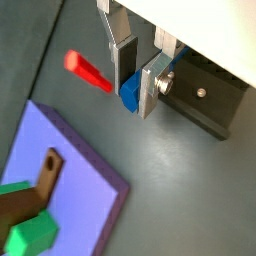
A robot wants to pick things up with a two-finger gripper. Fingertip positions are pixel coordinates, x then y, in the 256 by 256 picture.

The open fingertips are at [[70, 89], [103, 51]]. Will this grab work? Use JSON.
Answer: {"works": true}

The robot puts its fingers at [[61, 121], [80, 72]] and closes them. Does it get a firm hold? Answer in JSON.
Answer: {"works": false, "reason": "finger_hits_object"}

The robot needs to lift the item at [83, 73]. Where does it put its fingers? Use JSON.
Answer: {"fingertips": [[79, 87], [92, 54]]}

